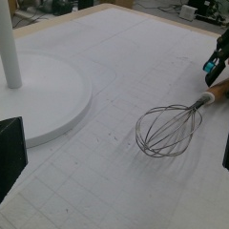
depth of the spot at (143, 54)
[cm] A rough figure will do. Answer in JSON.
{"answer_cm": 42}
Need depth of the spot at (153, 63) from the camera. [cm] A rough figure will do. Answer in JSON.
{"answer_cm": 40}
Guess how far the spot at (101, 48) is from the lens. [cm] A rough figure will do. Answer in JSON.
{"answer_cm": 42}
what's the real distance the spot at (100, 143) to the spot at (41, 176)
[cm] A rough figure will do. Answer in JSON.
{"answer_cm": 7}
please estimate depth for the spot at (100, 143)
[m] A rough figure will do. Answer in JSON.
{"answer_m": 0.23}
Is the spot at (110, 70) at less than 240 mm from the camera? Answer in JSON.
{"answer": false}
